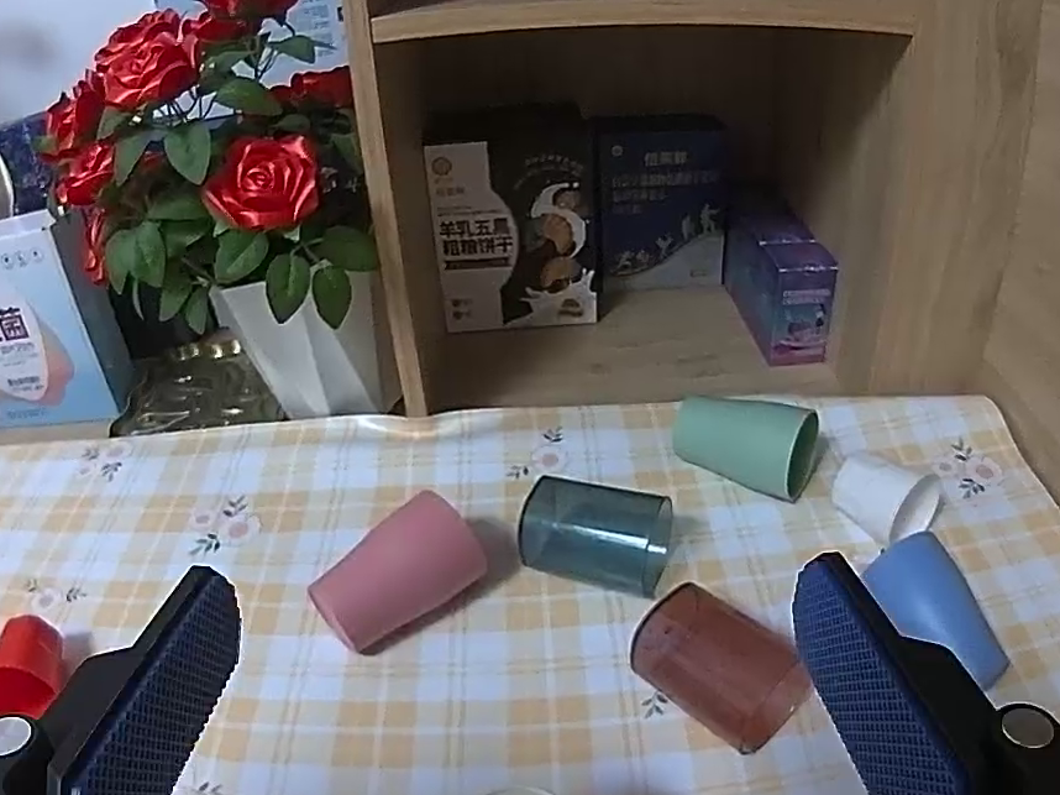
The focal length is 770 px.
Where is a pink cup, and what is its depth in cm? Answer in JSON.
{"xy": [402, 570], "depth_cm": 47.4}
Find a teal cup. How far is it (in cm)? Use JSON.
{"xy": [597, 533], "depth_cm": 49.0}
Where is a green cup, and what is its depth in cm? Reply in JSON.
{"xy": [748, 446], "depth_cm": 55.9}
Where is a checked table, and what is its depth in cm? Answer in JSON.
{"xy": [325, 741], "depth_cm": 42.3}
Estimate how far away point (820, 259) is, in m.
0.727
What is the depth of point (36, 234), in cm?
65.8
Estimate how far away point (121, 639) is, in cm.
49.0
